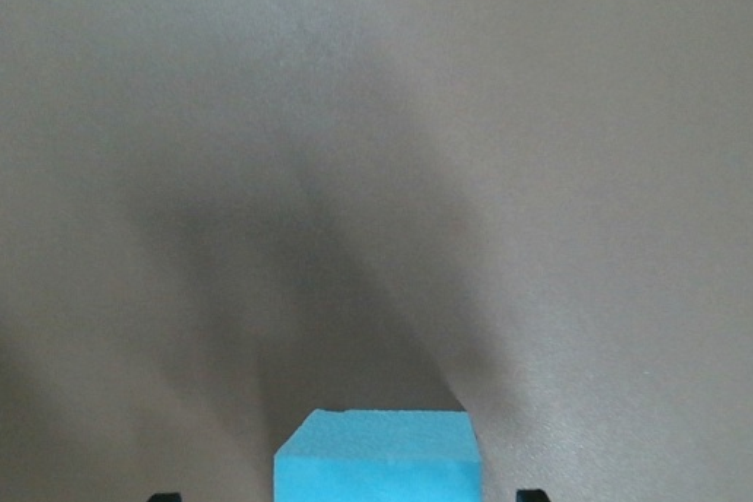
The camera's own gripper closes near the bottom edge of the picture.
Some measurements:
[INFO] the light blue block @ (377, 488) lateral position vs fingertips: right by 0.3 inches
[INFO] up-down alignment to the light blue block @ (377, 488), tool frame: up by 0.4 inches
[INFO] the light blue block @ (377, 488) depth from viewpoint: 5.9 inches
